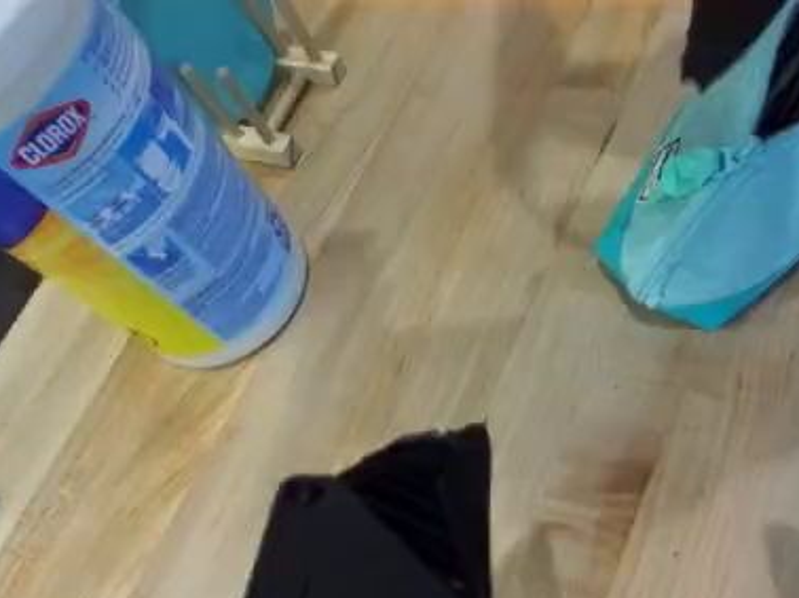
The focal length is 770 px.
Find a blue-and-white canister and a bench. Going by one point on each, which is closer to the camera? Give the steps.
Blue-and-white canister: pixel (100, 201), depth ~ 31.3 cm
Bench: pixel (459, 318), depth ~ 42.2 cm
Depths: 31.3 < 42.2
Closer to the camera: blue-and-white canister
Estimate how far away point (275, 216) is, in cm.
42.0
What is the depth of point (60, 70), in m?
0.28
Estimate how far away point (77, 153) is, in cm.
29.4
